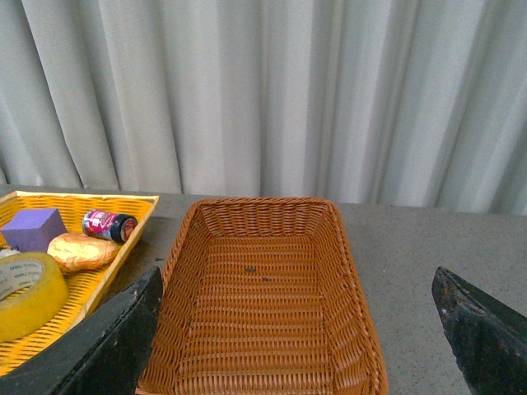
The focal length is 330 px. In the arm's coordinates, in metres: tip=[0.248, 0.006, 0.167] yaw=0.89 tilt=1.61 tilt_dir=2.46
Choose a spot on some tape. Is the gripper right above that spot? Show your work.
Tape: at (28, 310)
Spot straight below the gripper: below the picture
Offset right in the picture ≈ -0.296 m
Offset up in the picture ≈ 0.205 m
Picture right, in the arm's axes = (cos(yaw), sin(yaw)) = (cos(0.89), sin(0.89)) = (0.629, 0.777)
Picture up, in the arm's axes = (-sin(yaw), cos(yaw)) = (-0.777, 0.629)
Move = offset right × picture right + offset up × picture up = -0.296 × (0.629, 0.777) + 0.205 × (-0.777, 0.629) = (-0.345, -0.101) m
Target = tip + move = (0.248, 0.006) + (-0.345, -0.101) = (-0.097, -0.095) m
Distance to move = √((-0.345)² + (-0.101)²) = 0.359 m
Lined up (within 0.02 m)? 0.359 ≥ 0.02, so no
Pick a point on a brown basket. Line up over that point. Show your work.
Brown basket: at (264, 314)
Spot straight below the gripper: below the picture
Offset right in the picture ≈ -0.014 m
Offset up in the picture ≈ 0.223 m
Picture right, in the arm's axes = (cos(yaw), sin(yaw)) = (cos(0.89), sin(0.89)) = (0.629, 0.777)
Picture up, in the arm's axes = (-sin(yaw), cos(yaw)) = (-0.777, 0.629)
Move = offset right × picture right + offset up × picture up = -0.014 × (0.629, 0.777) + 0.223 × (-0.777, 0.629) = (-0.182, 0.129) m
Target = tip + move = (0.248, 0.006) + (-0.182, 0.129) = (0.066, 0.135) m
Distance to move = √((-0.182)² + 0.129²) = 0.223 m
Lined up before the move (within 0.02 m)? 0.223 ≥ 0.02, so no
